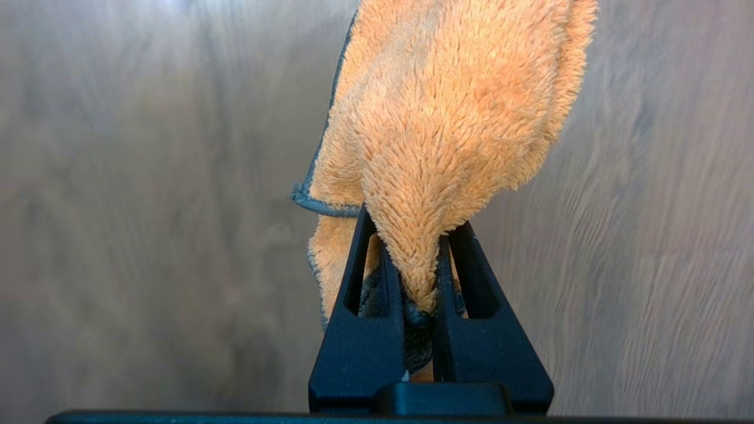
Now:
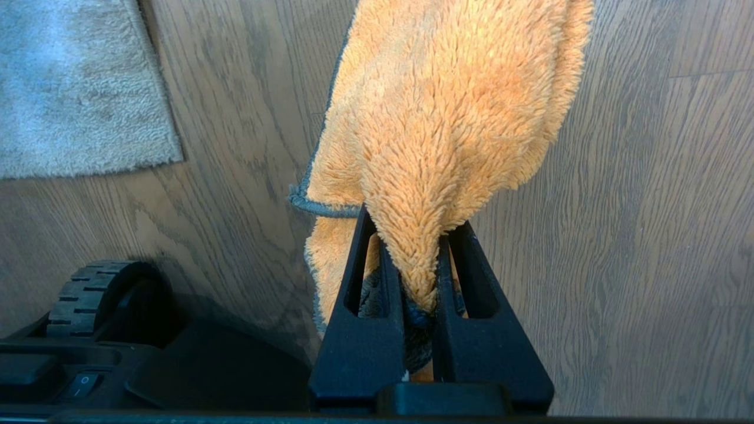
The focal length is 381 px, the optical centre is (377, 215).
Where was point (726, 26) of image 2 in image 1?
[680, 212]
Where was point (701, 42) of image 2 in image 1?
[660, 224]
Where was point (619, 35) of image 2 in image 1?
[586, 218]
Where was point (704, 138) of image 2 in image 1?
[672, 305]
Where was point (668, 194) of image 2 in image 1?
[642, 355]
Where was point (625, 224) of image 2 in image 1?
[603, 384]
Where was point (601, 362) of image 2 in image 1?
out of view
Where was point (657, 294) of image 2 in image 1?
out of view
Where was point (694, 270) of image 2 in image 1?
out of view
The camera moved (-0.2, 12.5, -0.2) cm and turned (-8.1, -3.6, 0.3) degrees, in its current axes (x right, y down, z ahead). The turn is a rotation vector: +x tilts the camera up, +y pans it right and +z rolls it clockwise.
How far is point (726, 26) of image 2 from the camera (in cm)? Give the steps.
Match in image 1: (680, 212)
Lens distortion: small
Corrected for the turn = (680, 212) rotated by (8.1, 3.6, -0.3) degrees = (725, 154)
Parallax in y = 154 - 26 = 128 px
Pixels from centre = 154 - 215 = -61 px
Depth = (focal length · move down - pixels from centre · move ahead) / parallax = (381 · 12.5 - (-61) · (-0.2)) / 128 = (4762.5 - 12.2) / 128 = 4750.3 / 128 = 37.1 cm
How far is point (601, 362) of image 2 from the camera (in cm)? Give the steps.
Match in image 1: out of view, so can't triangulate
Estimated depth ≈ 55.2 cm
